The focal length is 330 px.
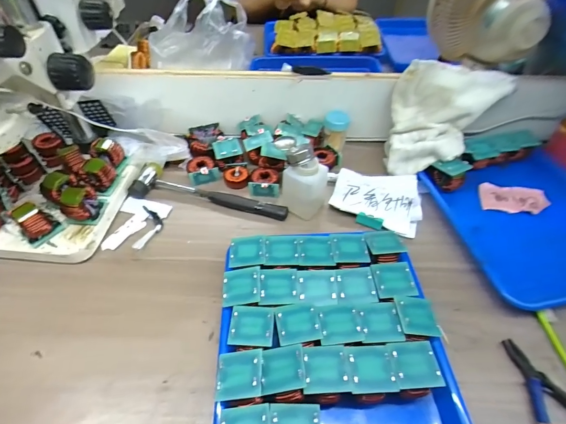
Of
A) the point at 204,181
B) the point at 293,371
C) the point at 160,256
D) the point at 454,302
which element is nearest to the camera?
the point at 293,371

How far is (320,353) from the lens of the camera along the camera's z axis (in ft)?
1.107

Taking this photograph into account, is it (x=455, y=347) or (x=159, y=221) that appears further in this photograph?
(x=159, y=221)

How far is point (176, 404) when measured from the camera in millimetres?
350

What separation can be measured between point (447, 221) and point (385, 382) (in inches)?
11.60

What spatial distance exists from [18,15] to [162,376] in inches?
20.01

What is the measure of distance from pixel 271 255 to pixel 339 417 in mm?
195

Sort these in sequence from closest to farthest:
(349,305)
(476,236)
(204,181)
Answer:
(349,305) < (204,181) < (476,236)

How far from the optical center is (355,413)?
34.8 cm

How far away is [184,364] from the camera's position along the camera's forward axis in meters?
0.378

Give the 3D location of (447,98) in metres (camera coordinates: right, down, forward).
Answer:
(0.279, -0.192, 0.550)

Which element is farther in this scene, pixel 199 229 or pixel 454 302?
pixel 199 229

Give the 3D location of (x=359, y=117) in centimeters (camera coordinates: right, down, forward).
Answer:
(16.6, -20.5, 70.2)

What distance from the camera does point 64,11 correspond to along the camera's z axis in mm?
572

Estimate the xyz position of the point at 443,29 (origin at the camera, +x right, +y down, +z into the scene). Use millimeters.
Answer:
(336, -383, 682)

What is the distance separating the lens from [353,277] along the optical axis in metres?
0.397

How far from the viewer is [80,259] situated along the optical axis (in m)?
0.462

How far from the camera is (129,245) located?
491 mm

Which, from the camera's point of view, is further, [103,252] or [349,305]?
[103,252]

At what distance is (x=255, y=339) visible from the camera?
0.349m

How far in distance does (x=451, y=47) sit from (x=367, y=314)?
621mm

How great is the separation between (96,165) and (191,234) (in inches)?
7.26

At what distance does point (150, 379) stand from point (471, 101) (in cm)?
64.1
